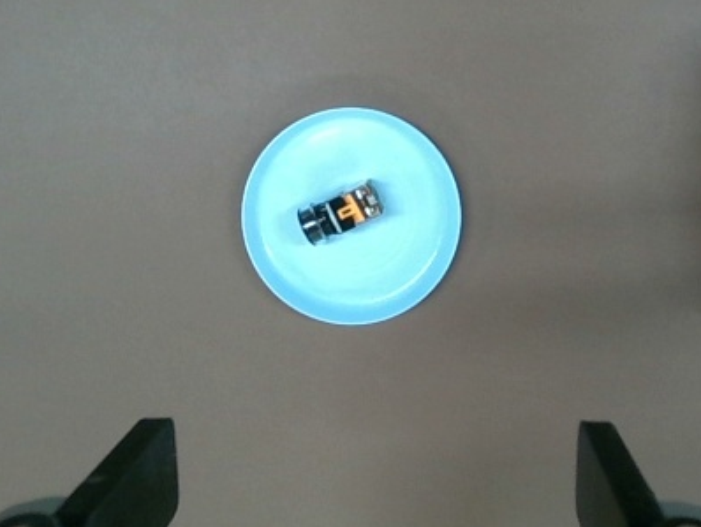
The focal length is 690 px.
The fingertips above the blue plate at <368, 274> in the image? no
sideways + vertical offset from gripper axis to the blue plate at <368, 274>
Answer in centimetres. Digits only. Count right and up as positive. (-3.5, -4.0)
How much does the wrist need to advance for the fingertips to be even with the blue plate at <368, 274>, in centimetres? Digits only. 43.4
